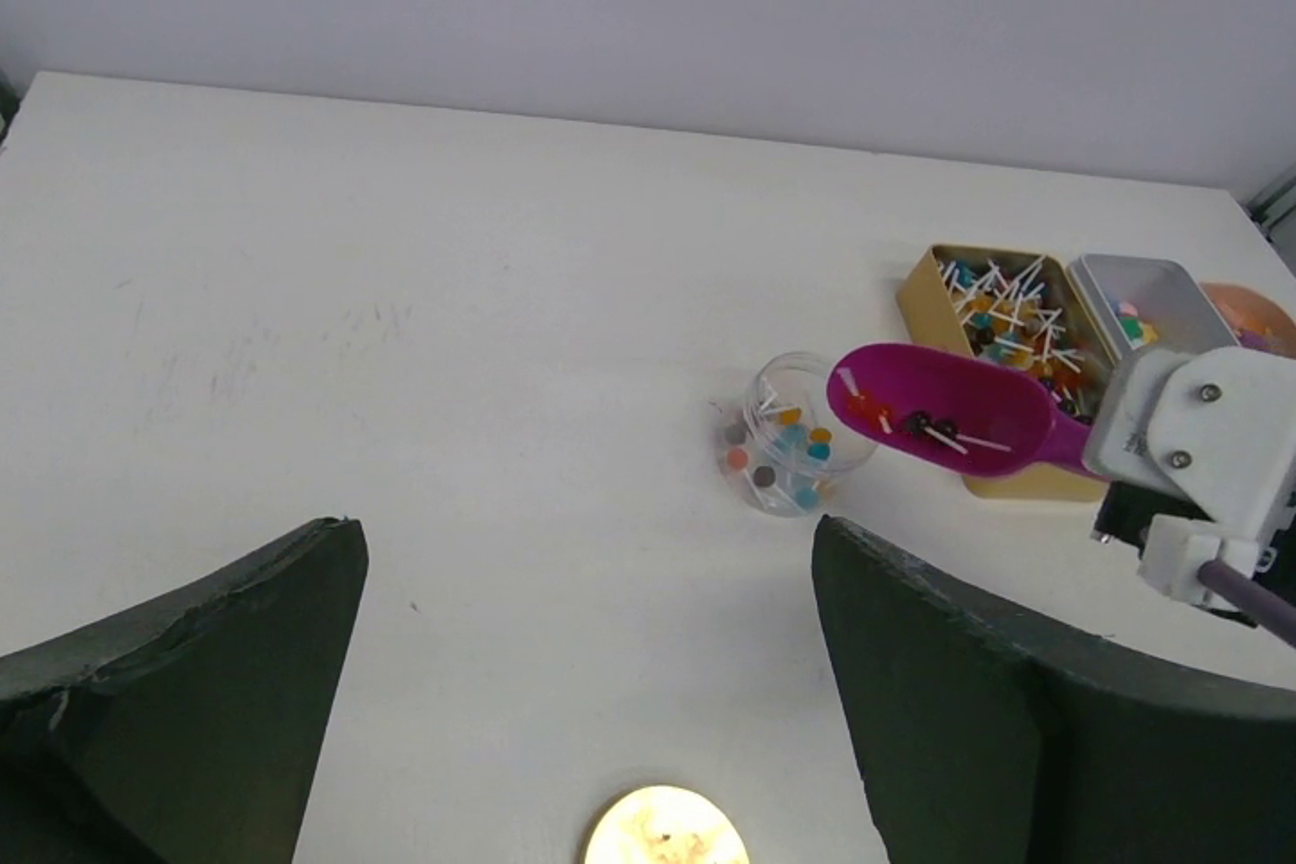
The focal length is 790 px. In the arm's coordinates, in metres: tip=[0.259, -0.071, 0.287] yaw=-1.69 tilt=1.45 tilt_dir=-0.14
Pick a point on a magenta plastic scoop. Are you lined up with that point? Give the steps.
Magenta plastic scoop: pixel (1008, 431)
Spot straight below the gripper: (482, 780)
Offset right in the picture ≈ 0.247 m
Offset up in the picture ≈ 0.156 m
Picture right, in the arm's axes = (cos(yaw), sin(yaw)) = (cos(-1.69), sin(-1.69)) = (-0.119, -0.993)
Picture up, in the arm's axes = (-sin(yaw), cos(yaw)) = (0.993, -0.119)
Move = offset right · picture right + offset up · picture up = 0.247 · (-0.119, -0.993) + 0.156 · (0.993, -0.119) = (0.126, -0.264) m
New position = tip + move = (0.259, -0.071) + (0.126, -0.264) = (0.385, -0.335) m
Distance to move = √(0.126² + (-0.264)²) = 0.293 m
Lined up (within 0.02 m)? 0.293 ≥ 0.02, so no
